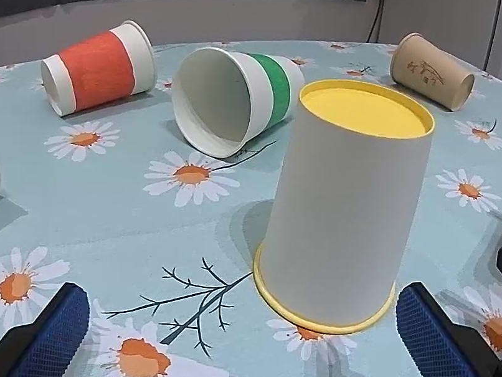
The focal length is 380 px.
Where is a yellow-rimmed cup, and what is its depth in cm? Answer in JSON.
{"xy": [329, 255], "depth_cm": 14.0}
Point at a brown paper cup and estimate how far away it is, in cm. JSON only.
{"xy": [420, 64], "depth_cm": 38.5}
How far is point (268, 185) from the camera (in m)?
0.245
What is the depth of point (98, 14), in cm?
89.1
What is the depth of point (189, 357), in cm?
14.3
